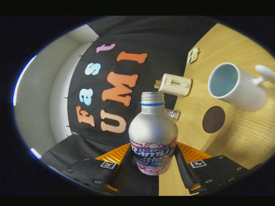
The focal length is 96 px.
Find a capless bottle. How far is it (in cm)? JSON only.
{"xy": [153, 132], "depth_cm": 9.8}
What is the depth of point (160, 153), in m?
0.104
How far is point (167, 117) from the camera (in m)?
0.112
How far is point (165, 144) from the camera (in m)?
0.101
